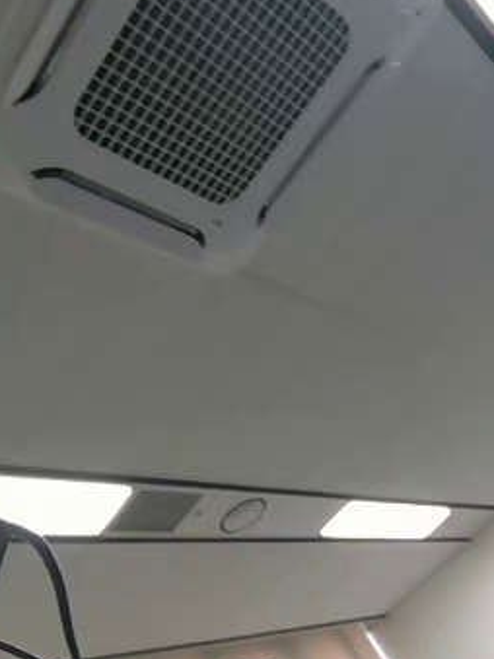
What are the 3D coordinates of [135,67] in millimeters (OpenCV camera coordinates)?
(-222, -519, 1627)

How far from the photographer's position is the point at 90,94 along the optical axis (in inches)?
63.70

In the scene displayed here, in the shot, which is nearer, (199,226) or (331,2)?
(331,2)

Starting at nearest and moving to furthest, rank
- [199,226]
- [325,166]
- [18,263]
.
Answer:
[18,263]
[199,226]
[325,166]

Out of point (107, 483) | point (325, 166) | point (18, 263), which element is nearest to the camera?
point (18, 263)

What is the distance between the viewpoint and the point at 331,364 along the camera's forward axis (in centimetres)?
280.2

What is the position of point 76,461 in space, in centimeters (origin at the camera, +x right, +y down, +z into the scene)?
(-54.0, 42.4, 242.5)

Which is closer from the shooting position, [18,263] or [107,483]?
[18,263]

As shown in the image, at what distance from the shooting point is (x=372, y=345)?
2.865m

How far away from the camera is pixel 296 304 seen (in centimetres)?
245.5

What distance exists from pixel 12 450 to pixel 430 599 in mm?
4016

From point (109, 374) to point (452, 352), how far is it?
161.4 centimetres

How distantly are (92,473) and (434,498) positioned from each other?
8.090ft

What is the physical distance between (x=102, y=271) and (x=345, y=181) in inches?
28.94

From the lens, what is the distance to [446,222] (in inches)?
102.10

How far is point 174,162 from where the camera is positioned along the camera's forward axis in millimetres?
1830

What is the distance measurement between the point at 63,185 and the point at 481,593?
4478mm

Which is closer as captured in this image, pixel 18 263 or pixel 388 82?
pixel 18 263

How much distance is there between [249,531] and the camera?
3.397 m

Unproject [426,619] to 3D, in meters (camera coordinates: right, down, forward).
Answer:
(1.309, 2.106, 5.287)

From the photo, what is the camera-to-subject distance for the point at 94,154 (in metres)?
1.711

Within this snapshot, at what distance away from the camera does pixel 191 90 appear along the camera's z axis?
172.9 cm

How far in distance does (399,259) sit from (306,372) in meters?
0.514
